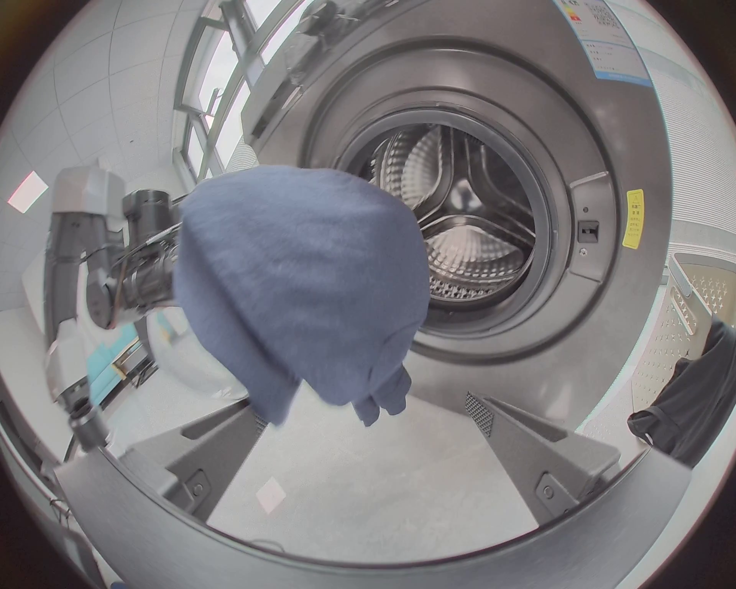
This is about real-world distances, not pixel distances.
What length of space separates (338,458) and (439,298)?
500 millimetres

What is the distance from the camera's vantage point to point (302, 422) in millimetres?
587

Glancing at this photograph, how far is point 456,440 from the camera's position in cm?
39.0

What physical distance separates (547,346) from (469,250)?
34.5 centimetres

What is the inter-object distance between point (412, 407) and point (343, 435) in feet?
0.717

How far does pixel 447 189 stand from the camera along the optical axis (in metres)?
0.420

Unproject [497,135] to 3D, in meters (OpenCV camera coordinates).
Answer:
(0.114, -0.141, 0.127)

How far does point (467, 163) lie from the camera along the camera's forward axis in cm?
35.9

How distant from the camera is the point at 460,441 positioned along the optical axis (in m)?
0.385

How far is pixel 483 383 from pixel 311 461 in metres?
0.511

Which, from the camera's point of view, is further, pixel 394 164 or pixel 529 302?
pixel 394 164

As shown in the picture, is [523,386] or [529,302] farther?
[523,386]

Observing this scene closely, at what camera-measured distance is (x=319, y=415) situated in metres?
0.592

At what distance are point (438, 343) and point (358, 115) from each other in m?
0.363

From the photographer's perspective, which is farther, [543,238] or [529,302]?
[529,302]

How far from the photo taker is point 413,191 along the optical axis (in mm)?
495

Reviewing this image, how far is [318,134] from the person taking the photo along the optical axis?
23.0 cm

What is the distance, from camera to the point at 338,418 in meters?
0.562

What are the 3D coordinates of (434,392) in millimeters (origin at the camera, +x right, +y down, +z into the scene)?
(160, 237, 439)

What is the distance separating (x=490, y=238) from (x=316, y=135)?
17.17 inches

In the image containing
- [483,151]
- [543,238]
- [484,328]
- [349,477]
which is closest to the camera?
[543,238]

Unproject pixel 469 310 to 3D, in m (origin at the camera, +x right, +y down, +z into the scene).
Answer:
(0.169, 0.027, 0.310)

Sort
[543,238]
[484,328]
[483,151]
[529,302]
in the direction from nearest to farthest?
[543,238] → [529,302] → [484,328] → [483,151]
